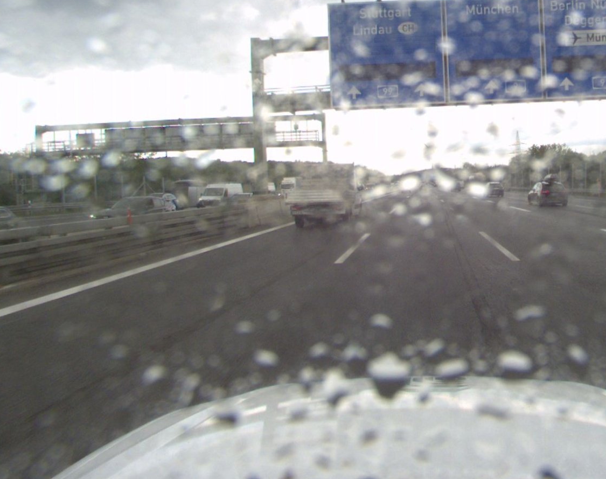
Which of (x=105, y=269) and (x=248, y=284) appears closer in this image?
(x=248, y=284)

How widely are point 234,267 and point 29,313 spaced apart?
3.66 meters

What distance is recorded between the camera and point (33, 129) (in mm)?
54820

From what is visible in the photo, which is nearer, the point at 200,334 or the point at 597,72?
the point at 200,334

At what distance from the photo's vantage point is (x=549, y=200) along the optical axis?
93.2ft

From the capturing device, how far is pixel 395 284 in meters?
7.96

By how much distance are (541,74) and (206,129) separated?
34.5 m

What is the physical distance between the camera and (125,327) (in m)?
6.56

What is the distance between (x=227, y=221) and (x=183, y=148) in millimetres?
34754

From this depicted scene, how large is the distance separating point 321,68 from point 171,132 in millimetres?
27499

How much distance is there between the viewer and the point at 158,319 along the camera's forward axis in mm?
6837

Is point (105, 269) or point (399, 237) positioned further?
point (399, 237)

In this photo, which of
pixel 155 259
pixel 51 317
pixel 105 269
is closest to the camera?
pixel 51 317

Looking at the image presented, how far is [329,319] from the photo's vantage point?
20.3 feet

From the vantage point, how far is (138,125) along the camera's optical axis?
52.7 metres

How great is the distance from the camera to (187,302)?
25.8 ft

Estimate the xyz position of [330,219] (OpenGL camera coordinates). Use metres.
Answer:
(0.98, 0.66, -16.89)

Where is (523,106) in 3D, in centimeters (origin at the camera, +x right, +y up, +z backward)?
(1149, 675, -2506)

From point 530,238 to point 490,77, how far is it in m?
17.0

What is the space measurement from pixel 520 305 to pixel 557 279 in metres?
1.84

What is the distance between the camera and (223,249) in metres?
14.0

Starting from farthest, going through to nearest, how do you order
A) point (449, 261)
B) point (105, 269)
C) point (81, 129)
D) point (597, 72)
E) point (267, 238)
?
point (81, 129) → point (597, 72) → point (267, 238) → point (105, 269) → point (449, 261)

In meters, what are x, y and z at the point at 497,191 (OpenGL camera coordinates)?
(20.50, 4.84, -51.96)
